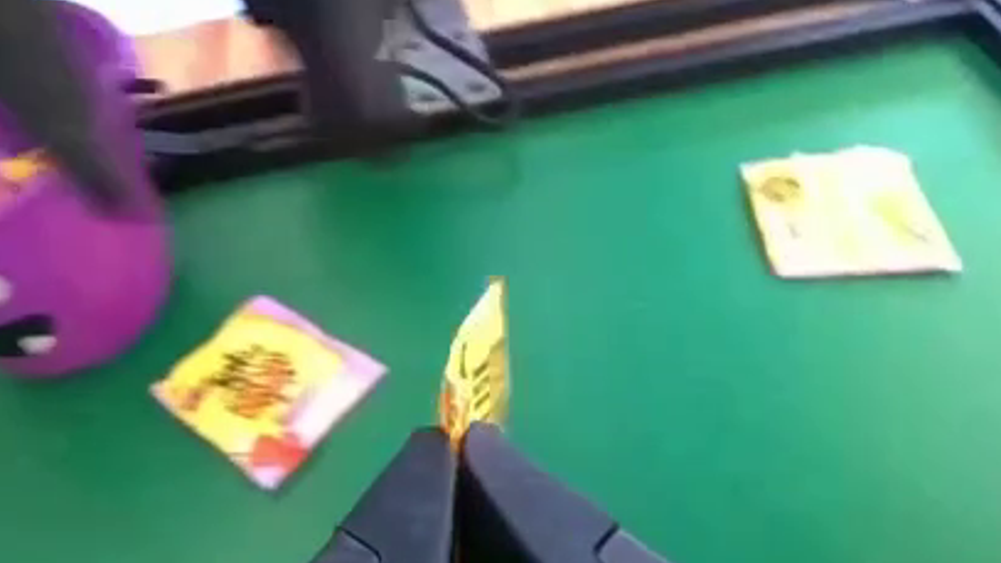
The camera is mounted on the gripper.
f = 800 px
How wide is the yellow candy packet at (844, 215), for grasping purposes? ~82 mm
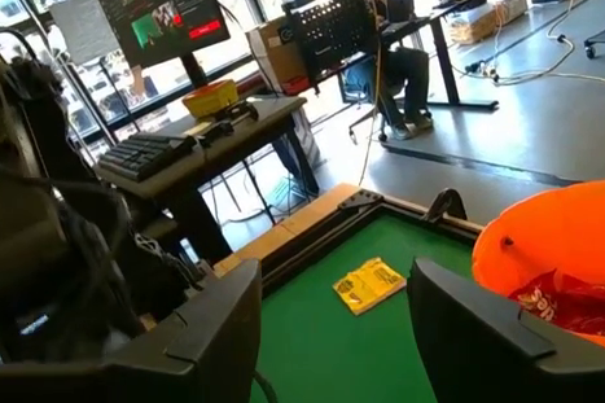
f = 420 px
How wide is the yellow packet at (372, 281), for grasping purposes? ~77 mm
